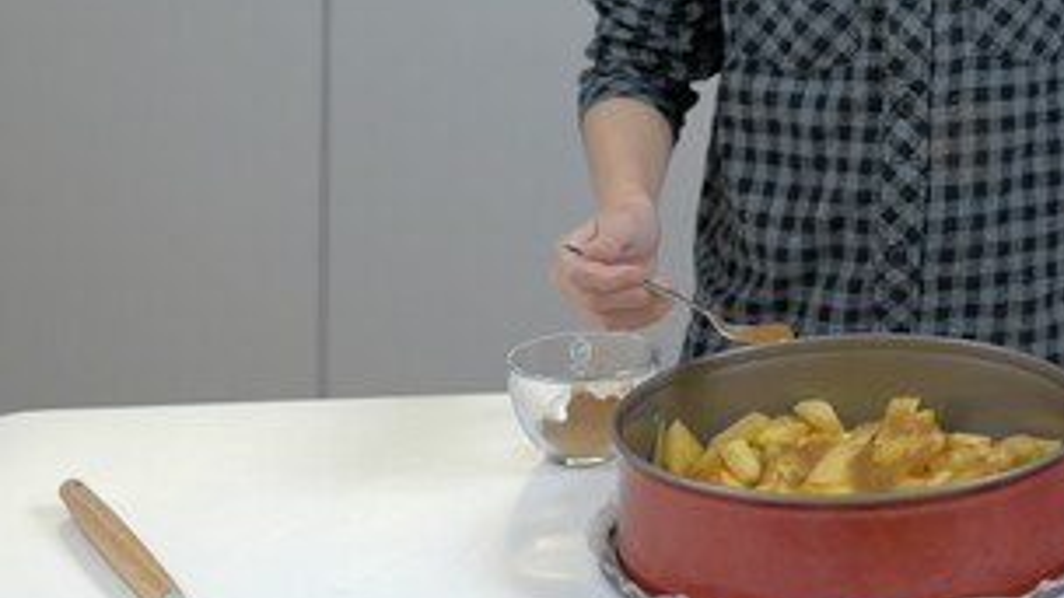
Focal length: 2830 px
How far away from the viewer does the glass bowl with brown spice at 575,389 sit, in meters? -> 1.71
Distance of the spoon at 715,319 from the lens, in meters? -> 1.71
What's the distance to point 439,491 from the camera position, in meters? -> 1.71
